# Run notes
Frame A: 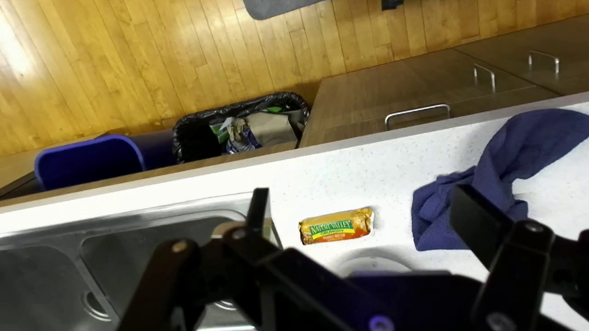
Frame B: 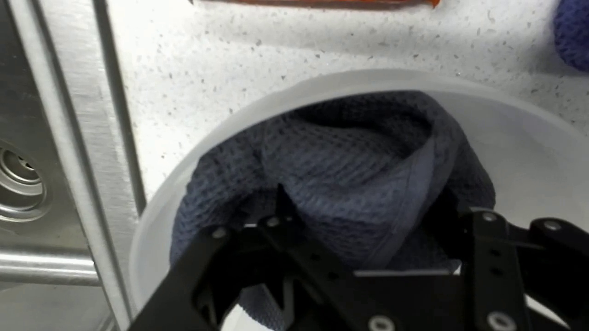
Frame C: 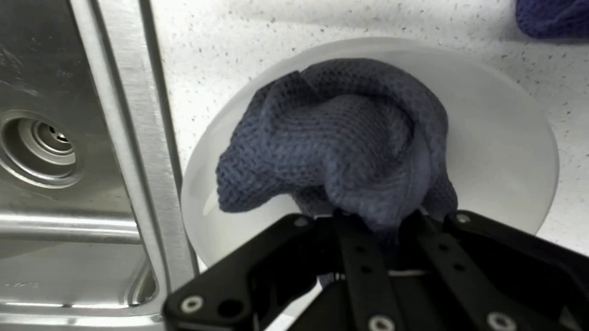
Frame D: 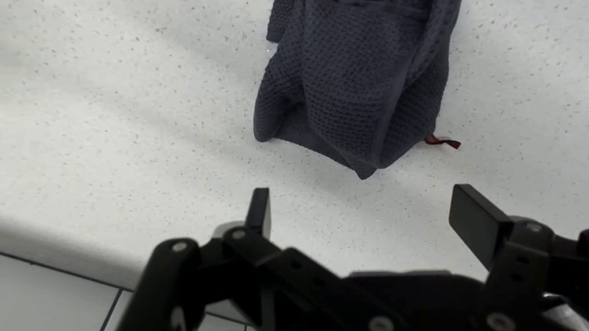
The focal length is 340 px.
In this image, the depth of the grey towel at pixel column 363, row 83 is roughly 227mm.
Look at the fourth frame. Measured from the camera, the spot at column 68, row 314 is 423mm away.
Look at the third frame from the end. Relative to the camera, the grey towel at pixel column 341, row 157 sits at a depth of 123mm.
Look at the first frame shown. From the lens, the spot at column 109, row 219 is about 602mm away.
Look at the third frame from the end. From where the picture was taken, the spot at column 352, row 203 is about 120mm away.
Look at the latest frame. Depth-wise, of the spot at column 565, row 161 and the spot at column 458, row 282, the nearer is the spot at column 458, row 282.
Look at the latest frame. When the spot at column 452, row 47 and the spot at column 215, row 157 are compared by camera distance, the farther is the spot at column 215, row 157.
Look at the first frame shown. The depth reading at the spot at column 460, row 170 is 476mm.
